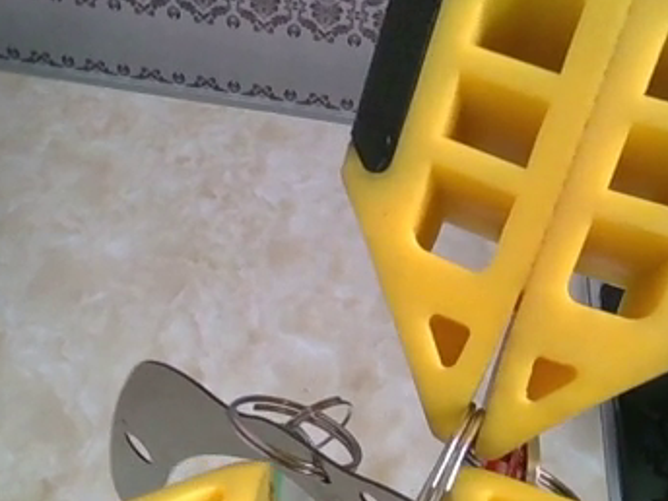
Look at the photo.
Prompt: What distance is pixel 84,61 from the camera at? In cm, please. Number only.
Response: 80.7

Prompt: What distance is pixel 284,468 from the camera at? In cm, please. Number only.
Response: 12.5

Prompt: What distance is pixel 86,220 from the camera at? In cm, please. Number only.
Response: 62.5

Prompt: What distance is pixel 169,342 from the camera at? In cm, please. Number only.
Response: 55.8

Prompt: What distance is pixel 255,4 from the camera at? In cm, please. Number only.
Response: 72.5

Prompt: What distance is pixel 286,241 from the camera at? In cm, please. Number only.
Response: 62.7

